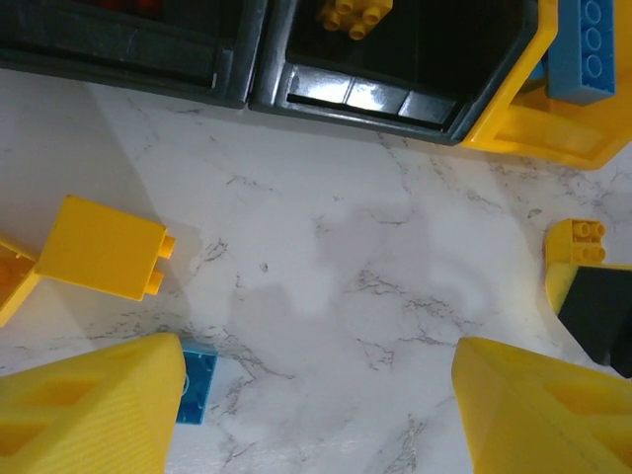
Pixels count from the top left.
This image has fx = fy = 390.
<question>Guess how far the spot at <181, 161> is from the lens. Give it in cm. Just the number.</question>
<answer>19.0</answer>
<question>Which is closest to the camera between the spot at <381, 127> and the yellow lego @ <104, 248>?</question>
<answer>yellow lego @ <104, 248></answer>
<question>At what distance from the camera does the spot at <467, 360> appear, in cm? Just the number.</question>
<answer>8.6</answer>
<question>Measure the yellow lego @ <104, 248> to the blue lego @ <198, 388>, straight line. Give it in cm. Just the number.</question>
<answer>7.2</answer>
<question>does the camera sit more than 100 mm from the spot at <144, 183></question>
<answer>Yep</answer>
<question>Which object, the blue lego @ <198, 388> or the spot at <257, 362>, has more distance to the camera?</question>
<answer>spot at <257, 362></answer>
